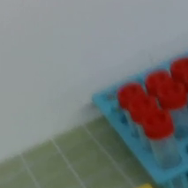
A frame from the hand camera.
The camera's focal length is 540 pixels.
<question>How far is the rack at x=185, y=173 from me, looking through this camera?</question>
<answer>Approximately 22.3 inches.</answer>
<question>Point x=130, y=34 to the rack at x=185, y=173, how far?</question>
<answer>Approximately 8.8 inches.</answer>
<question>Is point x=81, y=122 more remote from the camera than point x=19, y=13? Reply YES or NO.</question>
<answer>YES.</answer>
